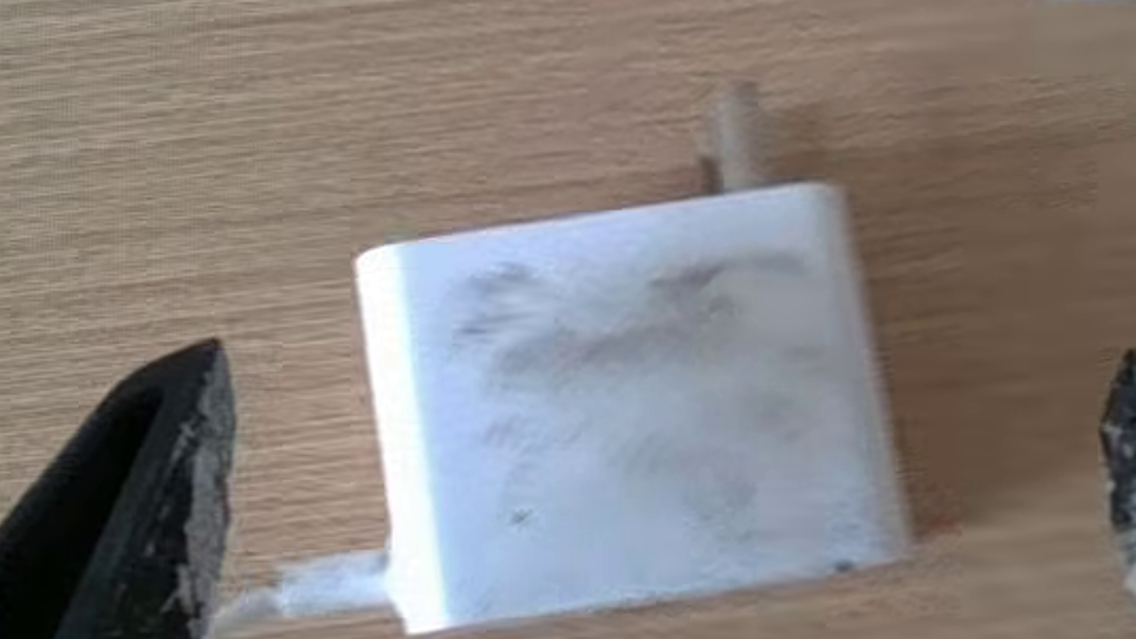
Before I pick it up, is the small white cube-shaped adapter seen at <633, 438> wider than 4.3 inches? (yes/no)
No
